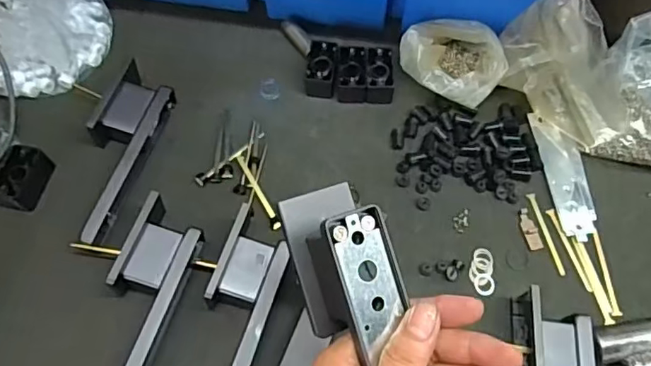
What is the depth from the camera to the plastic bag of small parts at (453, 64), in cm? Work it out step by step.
Opposite edges: (400, 64), (508, 64)
True span parallel to the image plane ≈ 11.2 cm
Span in the image = 508 - 400 = 108 px
Focal length ≈ 550 px
Distance = focal length · true span / span in the image = 550 · 11.2 / 108 = 57.0 cm
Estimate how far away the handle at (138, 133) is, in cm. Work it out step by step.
Opposite edges: (164, 85), (80, 245)
True span parallel to the image plane ≈ 17.0 cm
Span in the image = √((164 - 80)² + (245 - 85)²) = 181 px
Distance = focal length · true span / span in the image = 550 · 17.0 / 181 = 51.7 cm
